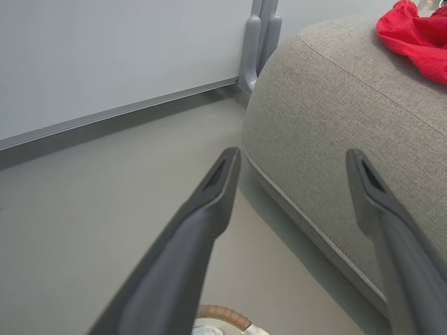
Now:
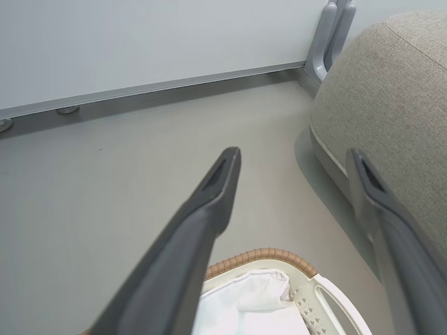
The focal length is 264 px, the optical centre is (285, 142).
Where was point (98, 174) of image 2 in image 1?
[2, 239]
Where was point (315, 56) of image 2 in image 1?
[246, 70]
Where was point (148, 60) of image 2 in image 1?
[47, 98]
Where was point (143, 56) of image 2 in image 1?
[40, 95]
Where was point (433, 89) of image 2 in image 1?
[349, 102]
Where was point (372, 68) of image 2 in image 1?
[290, 85]
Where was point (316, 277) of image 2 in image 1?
[250, 329]
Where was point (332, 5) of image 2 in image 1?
[256, 18]
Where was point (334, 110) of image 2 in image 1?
[262, 131]
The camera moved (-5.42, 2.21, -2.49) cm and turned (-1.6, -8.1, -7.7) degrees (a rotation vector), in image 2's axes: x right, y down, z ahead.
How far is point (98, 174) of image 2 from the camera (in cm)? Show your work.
Match in image 1: (2, 239)
Lens distortion: too large to triangulate
Depth: about 43.9 cm
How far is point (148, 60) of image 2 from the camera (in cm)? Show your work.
Match in image 1: (47, 98)
Lens distortion: too large to triangulate
Depth: about 46.7 cm
